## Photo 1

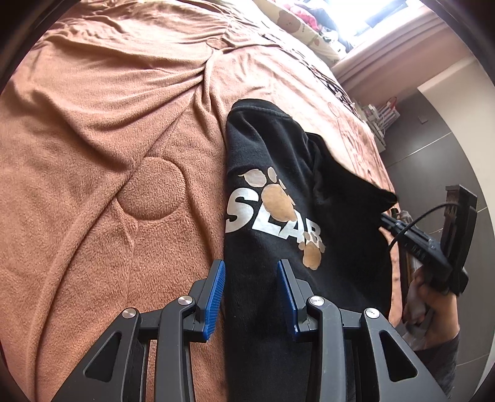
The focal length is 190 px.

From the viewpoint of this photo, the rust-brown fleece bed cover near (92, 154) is ten centimetres away.
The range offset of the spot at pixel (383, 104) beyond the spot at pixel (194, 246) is one hundred seven centimetres.
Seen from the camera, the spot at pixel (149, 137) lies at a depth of thirteen centimetres.
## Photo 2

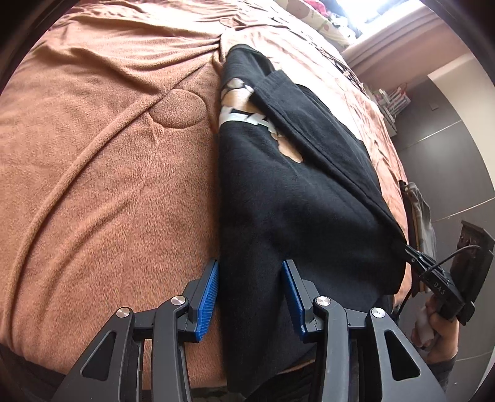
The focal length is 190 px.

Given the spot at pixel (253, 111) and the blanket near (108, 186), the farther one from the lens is the spot at pixel (253, 111).
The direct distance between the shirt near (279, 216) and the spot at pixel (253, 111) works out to ten centimetres.
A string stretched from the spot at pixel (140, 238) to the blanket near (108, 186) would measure four centimetres.
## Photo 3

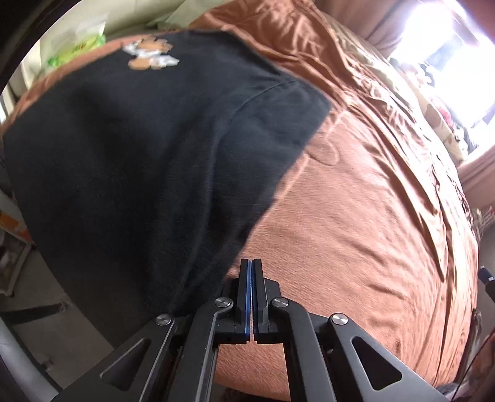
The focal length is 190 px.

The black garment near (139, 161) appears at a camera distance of nine centimetres.
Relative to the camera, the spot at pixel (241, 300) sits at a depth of eight centimetres.
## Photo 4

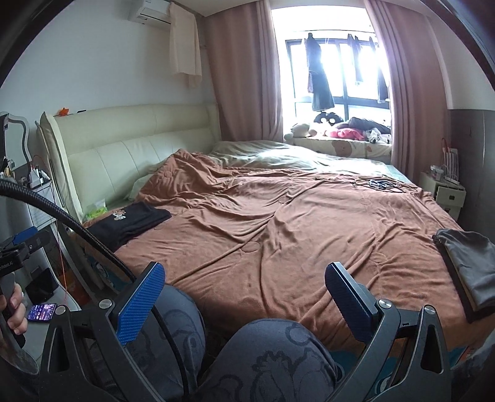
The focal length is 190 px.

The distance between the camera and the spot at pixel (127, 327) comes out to six centimetres.
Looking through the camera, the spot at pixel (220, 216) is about eighty-one centimetres away.
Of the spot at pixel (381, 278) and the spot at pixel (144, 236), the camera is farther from the spot at pixel (144, 236).
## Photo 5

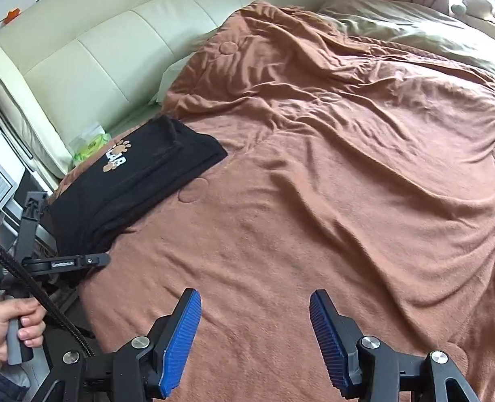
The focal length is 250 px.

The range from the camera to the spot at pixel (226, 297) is twenty-eight centimetres.
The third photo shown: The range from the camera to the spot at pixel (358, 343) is five centimetres.
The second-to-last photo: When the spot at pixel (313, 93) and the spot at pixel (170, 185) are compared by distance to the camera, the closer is the spot at pixel (170, 185).
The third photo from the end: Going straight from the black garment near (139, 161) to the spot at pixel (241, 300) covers nine centimetres.
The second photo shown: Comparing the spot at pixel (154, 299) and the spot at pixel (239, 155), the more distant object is the spot at pixel (239, 155).
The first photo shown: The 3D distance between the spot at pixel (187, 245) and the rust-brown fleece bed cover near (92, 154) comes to ten centimetres.
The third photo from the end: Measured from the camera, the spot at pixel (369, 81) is forty-two centimetres away.
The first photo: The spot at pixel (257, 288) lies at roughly twelve centimetres from the camera.
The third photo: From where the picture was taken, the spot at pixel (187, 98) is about thirteen centimetres away.
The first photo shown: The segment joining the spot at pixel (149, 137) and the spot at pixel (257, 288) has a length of fourteen centimetres.
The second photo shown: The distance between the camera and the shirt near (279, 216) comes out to thirteen centimetres.
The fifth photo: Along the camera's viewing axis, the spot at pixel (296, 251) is thirty-one centimetres out.
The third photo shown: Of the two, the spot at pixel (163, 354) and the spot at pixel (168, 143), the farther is the spot at pixel (168, 143).
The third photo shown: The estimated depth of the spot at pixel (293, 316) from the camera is seven centimetres.
